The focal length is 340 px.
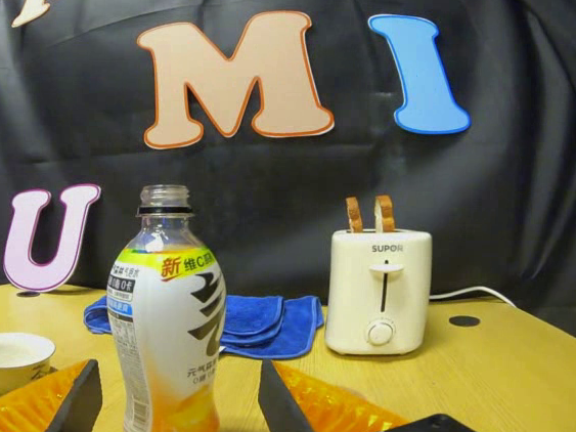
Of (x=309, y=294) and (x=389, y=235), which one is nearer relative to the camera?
(x=389, y=235)

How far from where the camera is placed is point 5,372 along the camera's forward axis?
154 millimetres

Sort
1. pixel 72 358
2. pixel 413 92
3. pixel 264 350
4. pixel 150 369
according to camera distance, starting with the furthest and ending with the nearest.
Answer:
pixel 413 92 > pixel 264 350 > pixel 72 358 > pixel 150 369

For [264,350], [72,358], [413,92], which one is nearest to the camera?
[72,358]

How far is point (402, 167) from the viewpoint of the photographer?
20.42 inches

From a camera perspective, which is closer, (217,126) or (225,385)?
(225,385)

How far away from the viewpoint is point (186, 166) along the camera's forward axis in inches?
21.56

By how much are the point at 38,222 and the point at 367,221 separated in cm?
66.5

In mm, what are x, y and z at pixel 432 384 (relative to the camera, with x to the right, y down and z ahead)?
(157, 177, 262)

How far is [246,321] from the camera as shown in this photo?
435mm

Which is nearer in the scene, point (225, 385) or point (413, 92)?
point (225, 385)

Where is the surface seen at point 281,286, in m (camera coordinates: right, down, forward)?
(-0.007, 0.138, 0.567)

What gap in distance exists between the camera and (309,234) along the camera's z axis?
1.825ft

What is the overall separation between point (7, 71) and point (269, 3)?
63.9 cm

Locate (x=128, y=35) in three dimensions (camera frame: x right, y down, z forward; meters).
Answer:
(-0.300, -0.443, 0.535)

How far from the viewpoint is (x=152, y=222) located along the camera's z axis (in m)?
0.144

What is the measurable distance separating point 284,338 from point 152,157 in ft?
1.372

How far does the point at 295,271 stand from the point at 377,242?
0.245 meters

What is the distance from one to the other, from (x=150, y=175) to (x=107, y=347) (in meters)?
0.363

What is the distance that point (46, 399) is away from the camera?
77 mm

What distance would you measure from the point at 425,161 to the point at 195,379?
0.506 metres

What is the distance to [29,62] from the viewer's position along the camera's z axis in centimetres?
52.5

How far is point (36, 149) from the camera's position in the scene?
54.1 centimetres
